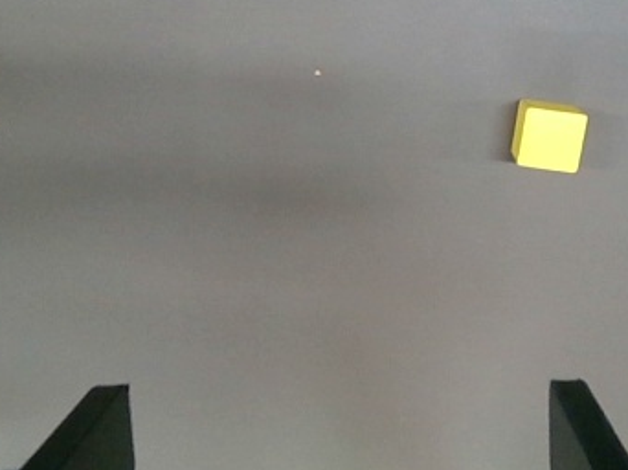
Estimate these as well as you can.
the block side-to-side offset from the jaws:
14.5 cm to the right.
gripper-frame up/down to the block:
1.2 cm up.
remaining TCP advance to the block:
41.8 cm.
